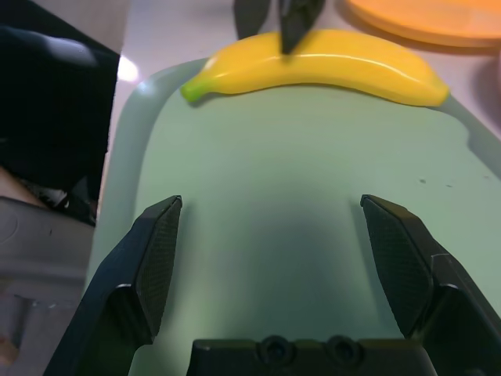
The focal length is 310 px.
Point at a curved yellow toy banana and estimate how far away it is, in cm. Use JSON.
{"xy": [365, 63], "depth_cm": 19.3}
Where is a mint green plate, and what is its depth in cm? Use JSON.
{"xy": [272, 168], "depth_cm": 16.7}
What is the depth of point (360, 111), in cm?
19.4
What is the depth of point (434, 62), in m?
0.241
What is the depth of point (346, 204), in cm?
14.3
